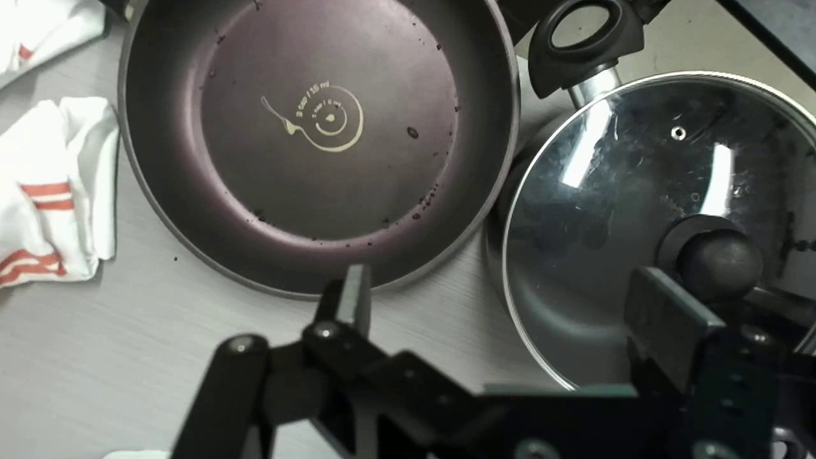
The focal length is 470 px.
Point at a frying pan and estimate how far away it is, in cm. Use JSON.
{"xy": [324, 191], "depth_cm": 44.1}
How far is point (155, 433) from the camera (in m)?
0.460
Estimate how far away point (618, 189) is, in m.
0.350
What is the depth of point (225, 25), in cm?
41.6
